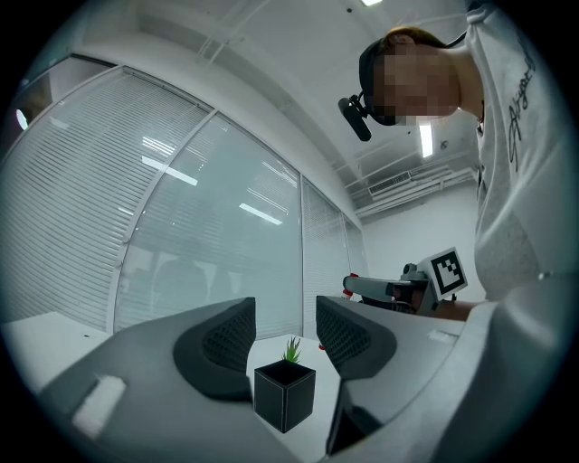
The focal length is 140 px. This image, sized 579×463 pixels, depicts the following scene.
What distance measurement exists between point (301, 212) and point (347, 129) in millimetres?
1813

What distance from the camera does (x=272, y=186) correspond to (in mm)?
1107

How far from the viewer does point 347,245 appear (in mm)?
2006

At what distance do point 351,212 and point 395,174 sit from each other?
150.3 centimetres

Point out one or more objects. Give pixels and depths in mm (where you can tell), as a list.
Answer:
- holder (285,394)
- plant (293,348): 337 mm

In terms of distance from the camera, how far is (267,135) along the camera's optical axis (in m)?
1.27

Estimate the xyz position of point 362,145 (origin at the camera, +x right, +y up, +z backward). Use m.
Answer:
(1.314, 1.572, -2.089)

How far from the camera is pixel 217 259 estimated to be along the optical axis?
0.63 metres

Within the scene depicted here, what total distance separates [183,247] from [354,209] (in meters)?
3.21

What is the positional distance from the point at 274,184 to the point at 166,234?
87.8cm

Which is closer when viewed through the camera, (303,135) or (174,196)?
(174,196)

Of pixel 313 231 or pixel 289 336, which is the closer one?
pixel 289 336

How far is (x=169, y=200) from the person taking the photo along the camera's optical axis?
51.9 centimetres

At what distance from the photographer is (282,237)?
101.6 centimetres

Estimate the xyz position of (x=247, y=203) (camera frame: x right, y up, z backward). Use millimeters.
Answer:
(-285, 184, -870)

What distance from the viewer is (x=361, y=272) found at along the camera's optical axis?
7.124ft

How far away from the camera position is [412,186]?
209.0cm

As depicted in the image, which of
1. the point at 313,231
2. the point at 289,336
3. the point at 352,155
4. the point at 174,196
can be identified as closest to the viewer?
the point at 174,196
